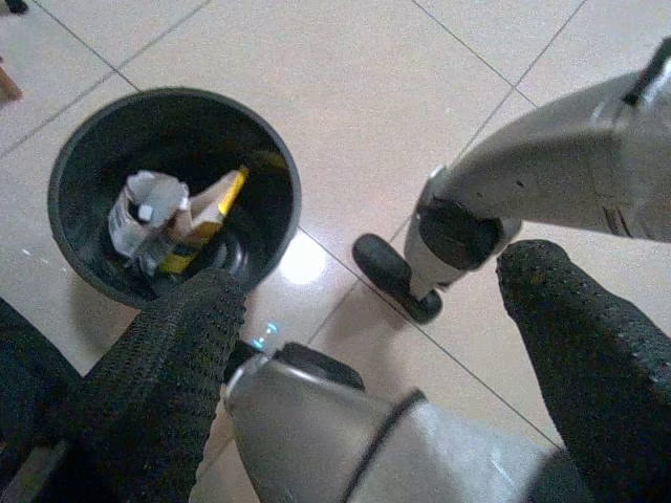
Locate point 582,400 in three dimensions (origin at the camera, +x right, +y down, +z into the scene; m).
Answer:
(0.042, 0.026, 0.074)

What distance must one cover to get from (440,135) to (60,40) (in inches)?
26.52

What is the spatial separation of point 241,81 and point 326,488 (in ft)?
2.337

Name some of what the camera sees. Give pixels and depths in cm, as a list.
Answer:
- bin (283,172): 51.4 cm

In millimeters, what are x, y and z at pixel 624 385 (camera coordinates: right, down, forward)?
(43, 20, 65)

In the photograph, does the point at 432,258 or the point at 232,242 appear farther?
the point at 232,242

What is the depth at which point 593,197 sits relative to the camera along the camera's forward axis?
9.82 inches

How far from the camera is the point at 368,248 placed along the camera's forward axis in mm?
717

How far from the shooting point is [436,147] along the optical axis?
2.617ft

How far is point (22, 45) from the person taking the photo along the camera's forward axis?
0.696m

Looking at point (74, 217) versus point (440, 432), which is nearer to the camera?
point (440, 432)

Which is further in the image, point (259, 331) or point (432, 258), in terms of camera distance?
point (259, 331)

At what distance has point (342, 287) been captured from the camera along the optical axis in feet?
2.356

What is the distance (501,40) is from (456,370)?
668 millimetres

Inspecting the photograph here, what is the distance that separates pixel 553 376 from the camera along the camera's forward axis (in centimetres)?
8.3

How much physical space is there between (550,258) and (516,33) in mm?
976

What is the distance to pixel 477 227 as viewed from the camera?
1.294 feet

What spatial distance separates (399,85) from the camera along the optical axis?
0.806 meters
